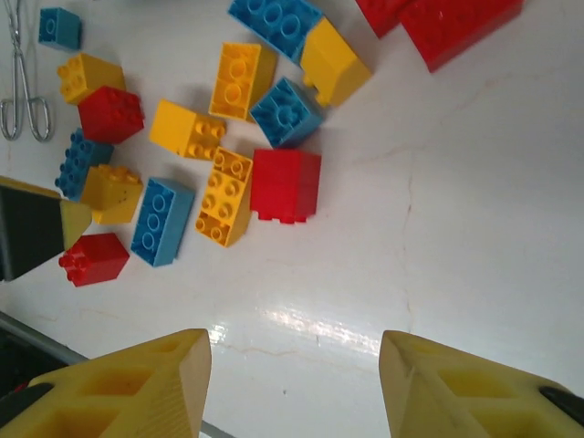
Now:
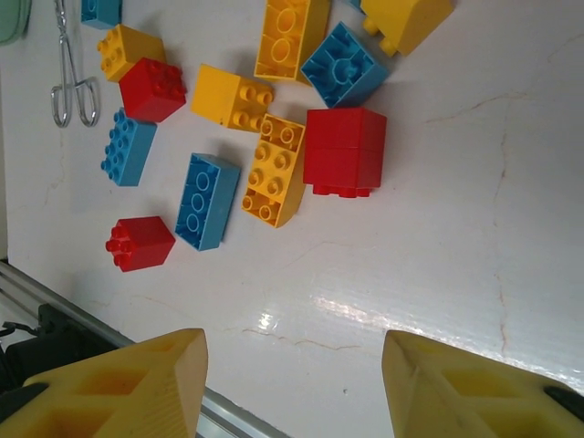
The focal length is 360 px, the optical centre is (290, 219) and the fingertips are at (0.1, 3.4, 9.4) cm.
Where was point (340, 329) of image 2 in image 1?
[281, 337]
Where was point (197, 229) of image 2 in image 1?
[152, 247]
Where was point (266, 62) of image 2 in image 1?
[220, 102]
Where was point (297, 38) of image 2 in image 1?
[247, 84]
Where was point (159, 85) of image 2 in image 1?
[118, 111]
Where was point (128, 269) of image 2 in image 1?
[81, 284]
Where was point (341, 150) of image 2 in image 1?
[282, 184]
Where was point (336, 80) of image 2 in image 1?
[279, 123]
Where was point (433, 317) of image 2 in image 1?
[357, 325]
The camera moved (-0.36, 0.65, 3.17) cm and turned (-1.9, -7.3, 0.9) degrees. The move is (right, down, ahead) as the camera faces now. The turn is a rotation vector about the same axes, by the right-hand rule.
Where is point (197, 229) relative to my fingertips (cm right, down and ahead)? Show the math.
Same point in image 1: (152, 247)
Lens distortion: small
Corrected for the turn = (152, 247) rotated by (1.9, 7.3, -0.9) degrees = (203, 236)
Shift in y = 236 − 229 = 7 px, too small to triangulate
Estimated depth ≈ 25.9 cm
Right of the camera = (x − centre x) × depth ÷ focal length = (197 − 290) × 25.9 ÷ 360 = -6.7 cm
Down from the camera = (y − centre y) × depth ÷ focal length = (229 − 219) × 25.9 ÷ 360 = 0.7 cm
From the fingertips = (right, down, depth) − fingertips = (-6.7, 0.7, 25.9) − (0.1, 3.4, 9.4) = (-6.8, -2.7, 16.5) cm
Would the fingertips close on that exact spot? no
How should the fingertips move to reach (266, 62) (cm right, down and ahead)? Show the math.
Same point in image 1: (220, 102)
Lens distortion: small
Corrected for the turn = (220, 102) rotated by (1.9, 7.3, -0.9) degrees = (264, 91)
Shift in y = 91 − 62 = 29 px
Pixels from centre = 91 − 219 = -128 px
Depth = (focal length × move down − pixels from centre × move ahead) ÷ shift = (360 × 0.65 − (-128) × 3.17) ÷ 29 = (234 − (-405.76)) ÷ 29 = 639.76 ÷ 29 = 22.1 cm
Right of the camera = (x − centre x) × depth ÷ focal length = (266 − 290) × 22.1 ÷ 360 = -1.5 cm
Down from the camera = (y − centre y) × depth ÷ focal length = (62 − 219) × 22.1 ÷ 360 = -9.6 cm
From the fingertips = (right, down, depth) − fingertips = (-1.5, -9.6, 22.1) − (0.1, 3.4, 9.4) = (-1.6, -13.0, 12.7) cm
Would the fingertips close on that exact spot? no
